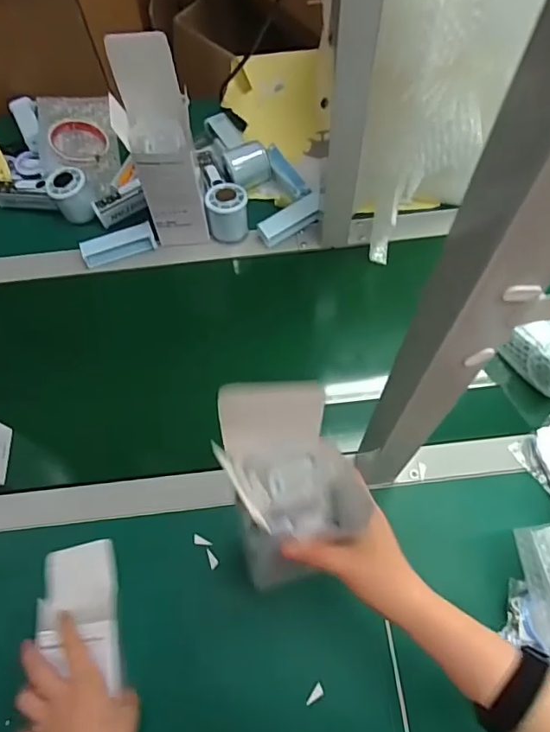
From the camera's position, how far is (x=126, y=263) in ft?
2.391

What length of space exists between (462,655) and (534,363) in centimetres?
37.1

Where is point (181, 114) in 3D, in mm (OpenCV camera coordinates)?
(-109, -290, 595)

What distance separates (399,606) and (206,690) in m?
0.251

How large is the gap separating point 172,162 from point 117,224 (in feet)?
0.585

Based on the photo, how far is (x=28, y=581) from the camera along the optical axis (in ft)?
1.814

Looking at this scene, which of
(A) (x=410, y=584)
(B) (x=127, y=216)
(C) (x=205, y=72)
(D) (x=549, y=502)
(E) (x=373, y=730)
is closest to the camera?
(A) (x=410, y=584)

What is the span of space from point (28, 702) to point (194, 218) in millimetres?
565

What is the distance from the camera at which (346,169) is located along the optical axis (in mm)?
597

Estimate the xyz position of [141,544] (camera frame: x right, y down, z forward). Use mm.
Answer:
(-147, 197, 543)

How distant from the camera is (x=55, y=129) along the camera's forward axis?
781mm

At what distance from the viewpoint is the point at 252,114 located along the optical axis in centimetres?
82.1

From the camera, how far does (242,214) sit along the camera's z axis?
70.0 centimetres

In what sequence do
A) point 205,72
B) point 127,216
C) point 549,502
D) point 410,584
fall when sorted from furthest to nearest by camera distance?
point 205,72, point 127,216, point 549,502, point 410,584

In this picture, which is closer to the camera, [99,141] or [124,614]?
[124,614]

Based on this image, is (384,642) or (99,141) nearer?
(384,642)

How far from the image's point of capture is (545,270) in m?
0.225

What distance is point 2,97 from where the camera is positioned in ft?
2.770

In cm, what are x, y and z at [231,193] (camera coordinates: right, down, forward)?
(-5.9, -23.3, 69.2)

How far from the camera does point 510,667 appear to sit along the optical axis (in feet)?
1.128

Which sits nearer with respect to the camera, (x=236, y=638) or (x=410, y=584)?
(x=410, y=584)

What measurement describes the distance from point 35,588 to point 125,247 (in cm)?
45.2

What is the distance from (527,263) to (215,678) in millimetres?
485
